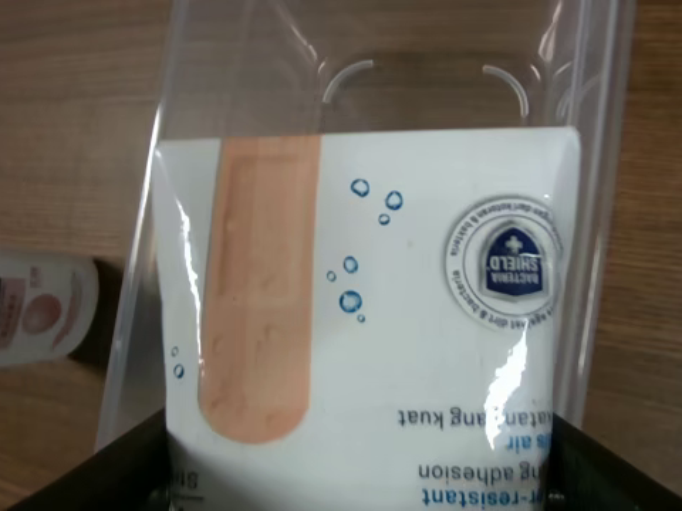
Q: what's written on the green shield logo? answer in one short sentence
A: the shield is dark blue, not green, and it says bacteria shield.
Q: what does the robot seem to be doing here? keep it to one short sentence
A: it seems to be moving a box of plasters into or out of a clear plastic container.
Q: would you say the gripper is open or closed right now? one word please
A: closed
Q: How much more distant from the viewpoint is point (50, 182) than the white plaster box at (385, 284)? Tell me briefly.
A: Close to 22.4 centimeters.
